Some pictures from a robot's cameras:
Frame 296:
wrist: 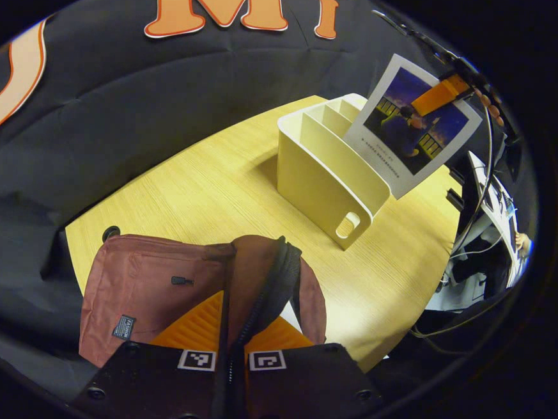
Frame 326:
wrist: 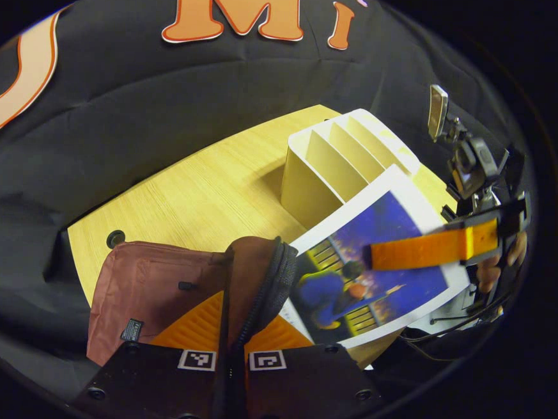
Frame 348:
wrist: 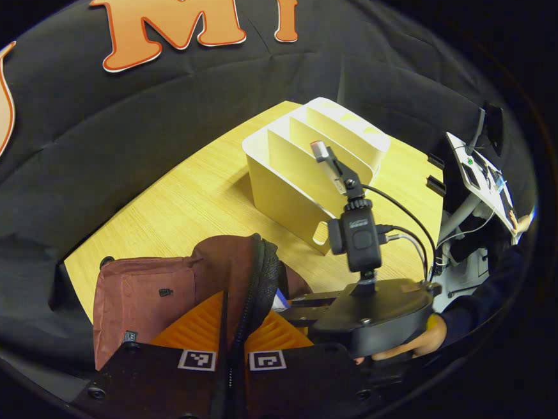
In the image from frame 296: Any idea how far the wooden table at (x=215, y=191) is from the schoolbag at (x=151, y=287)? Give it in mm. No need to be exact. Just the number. 279
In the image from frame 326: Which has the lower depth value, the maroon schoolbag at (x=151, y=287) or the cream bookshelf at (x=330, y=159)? maroon schoolbag
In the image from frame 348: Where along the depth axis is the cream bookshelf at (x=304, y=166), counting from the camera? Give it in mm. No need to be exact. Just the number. 404
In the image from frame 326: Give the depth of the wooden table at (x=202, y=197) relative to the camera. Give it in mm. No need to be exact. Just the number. 460
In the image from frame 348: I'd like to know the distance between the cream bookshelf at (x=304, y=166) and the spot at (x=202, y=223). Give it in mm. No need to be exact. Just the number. 269
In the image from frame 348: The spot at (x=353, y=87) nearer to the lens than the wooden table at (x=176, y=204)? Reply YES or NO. NO
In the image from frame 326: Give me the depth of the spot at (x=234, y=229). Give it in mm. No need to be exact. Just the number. 432
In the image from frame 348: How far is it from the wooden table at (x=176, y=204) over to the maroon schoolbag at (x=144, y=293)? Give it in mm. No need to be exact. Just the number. 278
